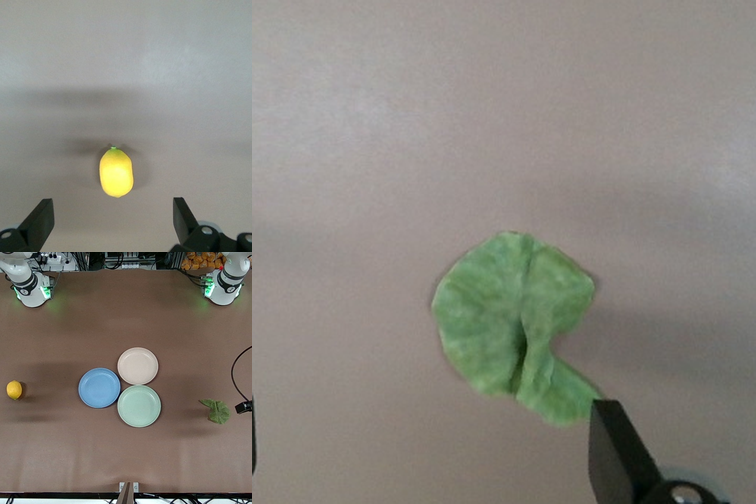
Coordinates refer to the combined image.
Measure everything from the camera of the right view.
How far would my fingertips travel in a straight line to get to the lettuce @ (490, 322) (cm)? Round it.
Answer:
About 22 cm
